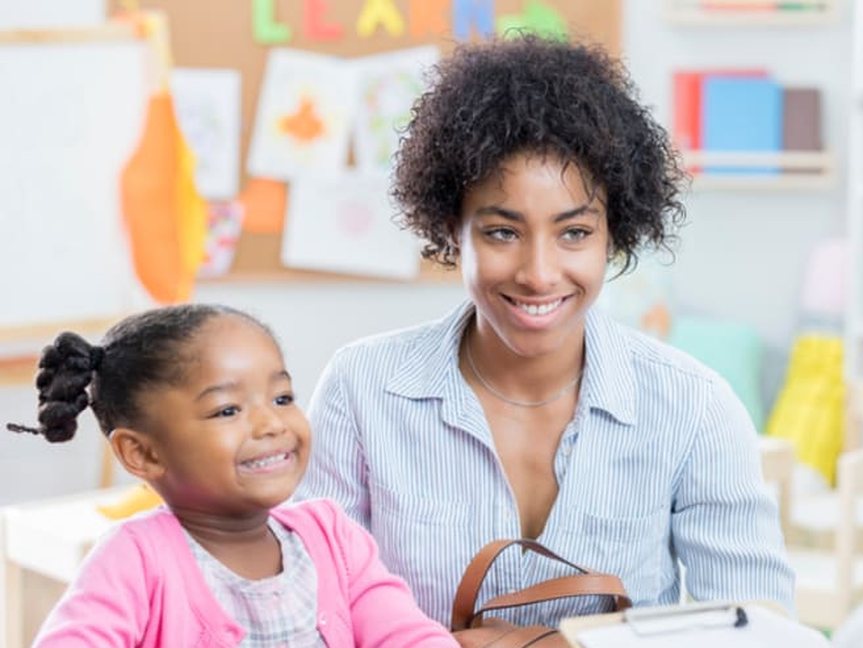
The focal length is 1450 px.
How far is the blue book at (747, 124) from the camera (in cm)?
405.1
